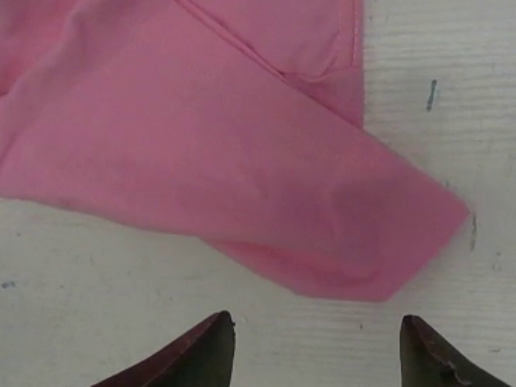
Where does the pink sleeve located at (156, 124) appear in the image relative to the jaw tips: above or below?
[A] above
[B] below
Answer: A
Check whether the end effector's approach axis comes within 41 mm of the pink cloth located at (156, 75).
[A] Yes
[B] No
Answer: B
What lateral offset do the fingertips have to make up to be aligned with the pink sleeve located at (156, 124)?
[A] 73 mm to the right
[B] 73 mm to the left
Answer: B
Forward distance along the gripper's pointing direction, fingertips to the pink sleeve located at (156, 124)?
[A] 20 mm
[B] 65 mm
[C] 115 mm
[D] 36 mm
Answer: C
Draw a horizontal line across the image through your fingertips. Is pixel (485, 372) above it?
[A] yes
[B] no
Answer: B
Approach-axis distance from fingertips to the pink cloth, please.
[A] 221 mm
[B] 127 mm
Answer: B
